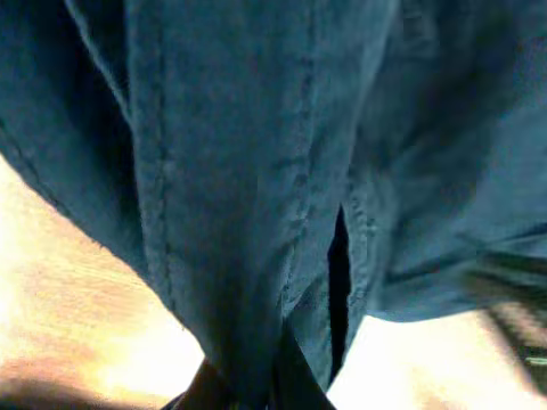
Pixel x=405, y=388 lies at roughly 0.400 metres from the camera.
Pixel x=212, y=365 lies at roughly 0.068 metres from the camera.
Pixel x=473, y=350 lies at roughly 0.401 metres from the camera.
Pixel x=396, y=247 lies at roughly 0.326 metres from the camera.
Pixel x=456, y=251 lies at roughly 0.345 metres from the camera.
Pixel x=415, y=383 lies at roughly 0.401 metres from the camera.
